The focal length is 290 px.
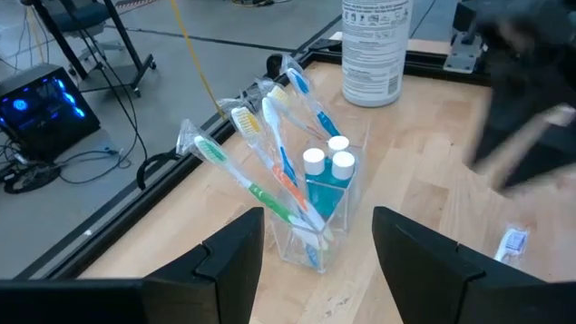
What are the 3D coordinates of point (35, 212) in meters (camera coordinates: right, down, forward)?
(-1.402, 0.283, 1.625)

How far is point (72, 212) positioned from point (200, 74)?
61.29 inches

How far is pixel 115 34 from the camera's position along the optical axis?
331.5 centimetres

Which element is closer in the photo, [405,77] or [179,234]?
[179,234]

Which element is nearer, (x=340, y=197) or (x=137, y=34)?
(x=340, y=197)

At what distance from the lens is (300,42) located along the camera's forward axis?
9.647 feet

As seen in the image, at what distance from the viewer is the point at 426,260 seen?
0.07 metres

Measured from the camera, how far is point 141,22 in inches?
160.12

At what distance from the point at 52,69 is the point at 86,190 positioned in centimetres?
87.5

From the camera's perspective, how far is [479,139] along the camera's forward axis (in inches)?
8.55

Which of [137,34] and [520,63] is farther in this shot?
[137,34]

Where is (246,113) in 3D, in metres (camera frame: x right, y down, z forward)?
(-0.037, -0.043, 0.262)

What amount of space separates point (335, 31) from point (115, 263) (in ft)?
10.37

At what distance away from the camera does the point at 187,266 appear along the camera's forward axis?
0.208ft

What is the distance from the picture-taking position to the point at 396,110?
1.668ft

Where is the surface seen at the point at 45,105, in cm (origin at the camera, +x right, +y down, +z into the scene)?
(-158.8, -36.8, 192.4)

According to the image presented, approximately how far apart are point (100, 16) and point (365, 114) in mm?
3015

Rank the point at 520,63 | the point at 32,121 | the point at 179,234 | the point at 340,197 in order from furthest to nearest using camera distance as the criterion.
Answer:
1. the point at 32,121
2. the point at 179,234
3. the point at 340,197
4. the point at 520,63

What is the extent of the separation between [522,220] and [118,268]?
0.47 metres

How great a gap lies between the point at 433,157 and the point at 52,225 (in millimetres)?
1869

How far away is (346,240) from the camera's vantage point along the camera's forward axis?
1.102ft

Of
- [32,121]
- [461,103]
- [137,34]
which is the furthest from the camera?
[137,34]

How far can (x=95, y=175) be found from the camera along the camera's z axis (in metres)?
1.80
